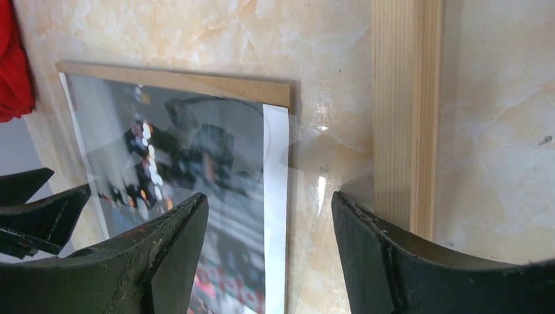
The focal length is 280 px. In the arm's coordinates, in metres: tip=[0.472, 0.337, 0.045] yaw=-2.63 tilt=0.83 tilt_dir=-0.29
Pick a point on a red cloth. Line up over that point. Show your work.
Red cloth: at (16, 94)
Where the gripper would land: (293, 184)
Offset right in the picture ≈ -0.413 m
Offset up in the picture ≈ 0.029 m
Picture right, in the arm's axes = (cos(yaw), sin(yaw)) = (cos(-2.63), sin(-2.63)) = (-0.872, -0.490)
Picture up, in the arm's axes = (-sin(yaw), cos(yaw)) = (0.490, -0.872)
Move = offset right · picture right + offset up · picture up = -0.413 · (-0.872, -0.490) + 0.029 · (0.490, -0.872) = (0.374, 0.177) m
Target = tip + move = (0.472, 0.337) + (0.374, 0.177) = (0.846, 0.514) m
Distance to move = √(0.374² + 0.177²) = 0.414 m
Lined up already (within 0.02 m)? 0.414 ≥ 0.02, so no
